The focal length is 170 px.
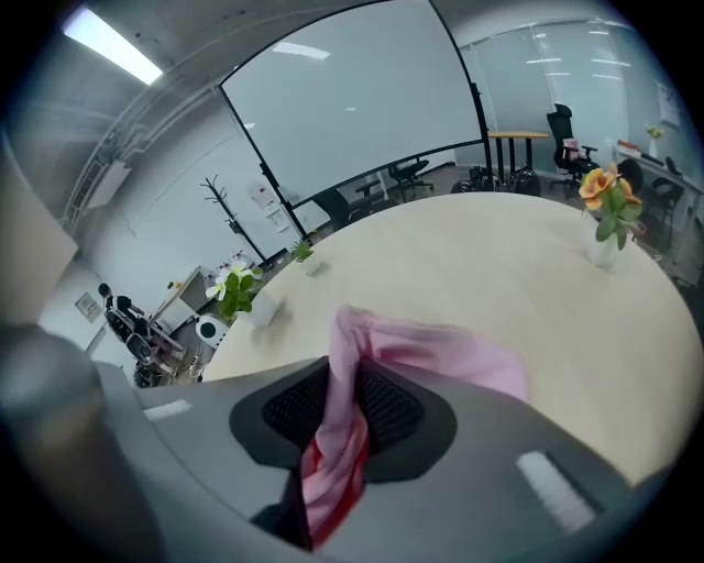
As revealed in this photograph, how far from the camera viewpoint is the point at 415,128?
630 millimetres

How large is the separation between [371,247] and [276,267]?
2458mm

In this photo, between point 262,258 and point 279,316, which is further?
point 262,258

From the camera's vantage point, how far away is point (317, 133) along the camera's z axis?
678mm

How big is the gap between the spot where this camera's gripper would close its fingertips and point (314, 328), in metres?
0.185

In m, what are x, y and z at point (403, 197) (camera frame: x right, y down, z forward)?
(0.780, -1.141, 2.199)

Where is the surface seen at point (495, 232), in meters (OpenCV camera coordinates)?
(0.287, -0.086, 0.258)

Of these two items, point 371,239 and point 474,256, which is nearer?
point 474,256

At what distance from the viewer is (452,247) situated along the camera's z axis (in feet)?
0.926

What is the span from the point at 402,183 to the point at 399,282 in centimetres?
282.4

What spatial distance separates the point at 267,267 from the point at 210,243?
107.0cm

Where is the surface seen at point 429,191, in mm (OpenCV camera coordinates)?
(1310, -1378, 2379)

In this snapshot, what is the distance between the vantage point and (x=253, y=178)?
6.982 feet

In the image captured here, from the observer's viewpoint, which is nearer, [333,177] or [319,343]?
[319,343]

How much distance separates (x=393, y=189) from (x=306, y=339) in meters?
3.010

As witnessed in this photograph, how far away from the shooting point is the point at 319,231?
9.467 feet

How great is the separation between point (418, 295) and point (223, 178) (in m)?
3.057

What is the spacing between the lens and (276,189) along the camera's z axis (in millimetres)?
857

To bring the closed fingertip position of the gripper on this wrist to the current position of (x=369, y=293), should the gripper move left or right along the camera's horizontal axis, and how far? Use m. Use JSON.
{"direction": "right", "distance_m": 0.042}

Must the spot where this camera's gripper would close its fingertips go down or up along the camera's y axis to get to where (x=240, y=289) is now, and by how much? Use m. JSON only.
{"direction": "up", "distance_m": 0.029}

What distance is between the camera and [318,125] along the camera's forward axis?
651 millimetres

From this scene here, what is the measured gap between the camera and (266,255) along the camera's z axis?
2705 mm

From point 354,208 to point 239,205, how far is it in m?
2.231

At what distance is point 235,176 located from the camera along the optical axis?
6.628ft

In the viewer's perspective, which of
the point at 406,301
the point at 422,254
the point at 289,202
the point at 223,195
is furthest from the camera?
the point at 223,195

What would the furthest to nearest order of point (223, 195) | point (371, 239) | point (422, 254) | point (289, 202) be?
point (223, 195) > point (289, 202) > point (371, 239) > point (422, 254)

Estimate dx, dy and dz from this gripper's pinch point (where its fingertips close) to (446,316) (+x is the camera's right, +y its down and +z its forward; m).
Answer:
(0.134, -0.002, 0.090)
